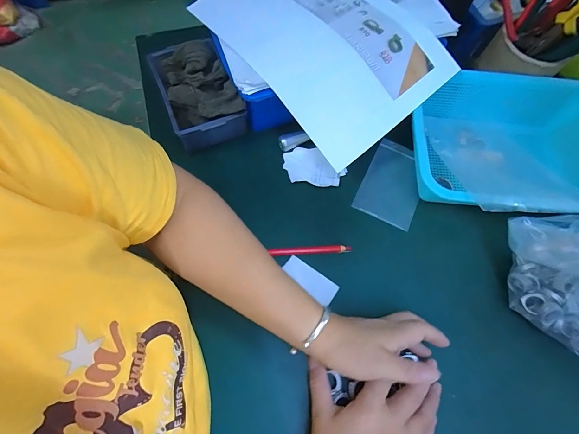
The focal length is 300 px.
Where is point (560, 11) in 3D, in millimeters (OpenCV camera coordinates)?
(332, -252, 373)

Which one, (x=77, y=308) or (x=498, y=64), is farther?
(x=498, y=64)

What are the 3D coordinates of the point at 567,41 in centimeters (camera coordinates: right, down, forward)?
(33.9, -21.4, 37.1)

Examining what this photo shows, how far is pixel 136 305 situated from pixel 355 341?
0.589 feet

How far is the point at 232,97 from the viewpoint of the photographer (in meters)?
0.385

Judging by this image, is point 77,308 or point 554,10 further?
point 554,10

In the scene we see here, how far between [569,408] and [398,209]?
0.283m

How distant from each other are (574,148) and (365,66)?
11.90 inches

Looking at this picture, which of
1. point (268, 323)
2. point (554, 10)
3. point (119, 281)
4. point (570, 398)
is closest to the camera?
point (119, 281)

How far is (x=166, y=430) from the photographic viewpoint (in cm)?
21.6

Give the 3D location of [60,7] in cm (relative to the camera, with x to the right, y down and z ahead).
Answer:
(-130.1, -119.1, 172.7)

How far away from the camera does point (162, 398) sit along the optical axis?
8.37 inches

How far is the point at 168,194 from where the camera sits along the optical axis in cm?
24.7

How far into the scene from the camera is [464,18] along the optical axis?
1.455 feet

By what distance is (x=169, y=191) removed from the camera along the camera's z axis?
0.248 meters

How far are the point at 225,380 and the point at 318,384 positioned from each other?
0.335ft

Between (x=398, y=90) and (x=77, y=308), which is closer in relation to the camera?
(x=77, y=308)

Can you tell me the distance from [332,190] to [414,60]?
0.620 ft

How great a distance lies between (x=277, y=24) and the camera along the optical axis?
16.79 inches

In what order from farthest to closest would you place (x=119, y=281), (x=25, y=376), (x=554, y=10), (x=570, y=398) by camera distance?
(x=554, y=10) → (x=570, y=398) → (x=119, y=281) → (x=25, y=376)

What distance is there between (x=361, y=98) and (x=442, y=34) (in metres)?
0.138

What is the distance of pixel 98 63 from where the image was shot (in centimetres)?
137.9

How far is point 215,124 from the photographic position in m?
0.384
